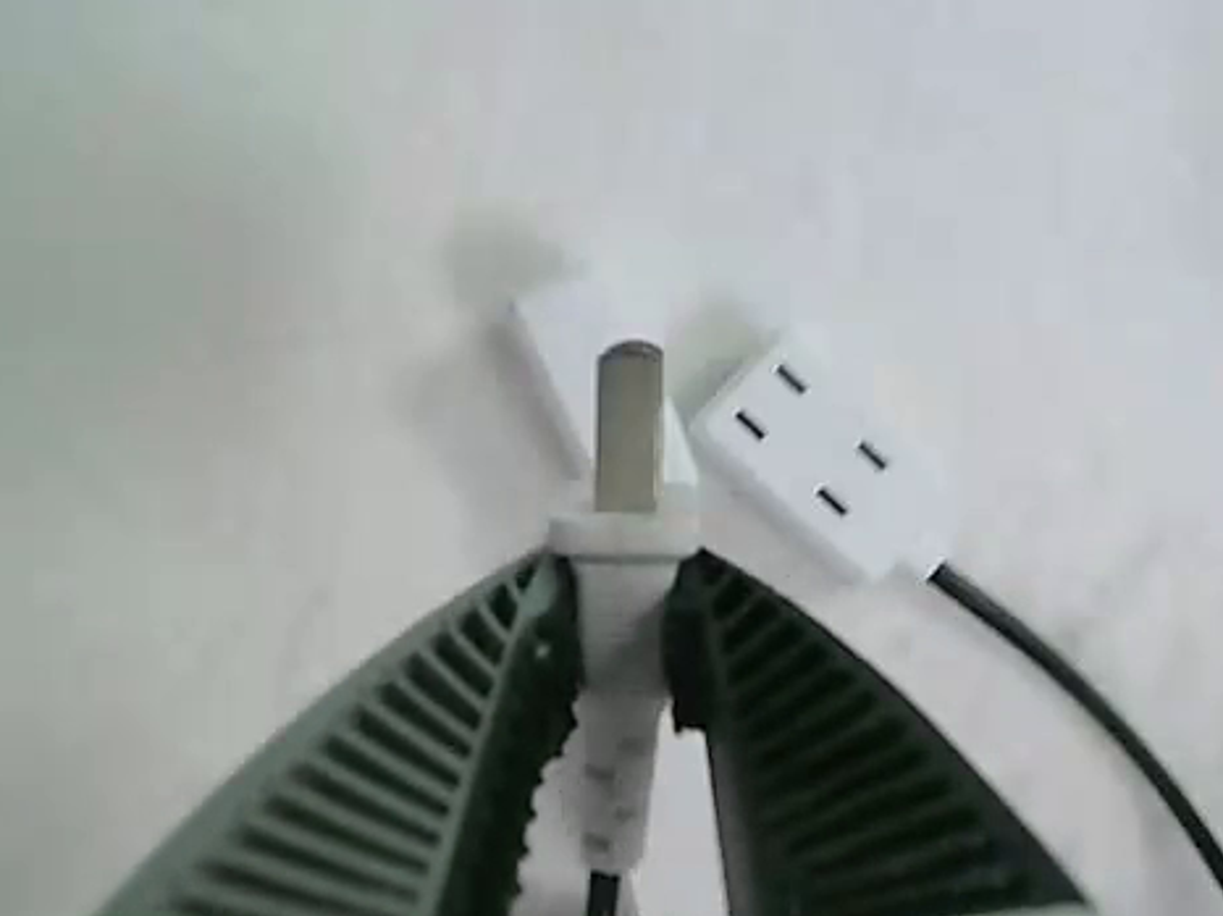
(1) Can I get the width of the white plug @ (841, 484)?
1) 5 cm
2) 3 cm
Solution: 2
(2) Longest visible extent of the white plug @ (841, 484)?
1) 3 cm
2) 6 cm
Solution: 2
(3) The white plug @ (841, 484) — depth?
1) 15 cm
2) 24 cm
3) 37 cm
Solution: 2
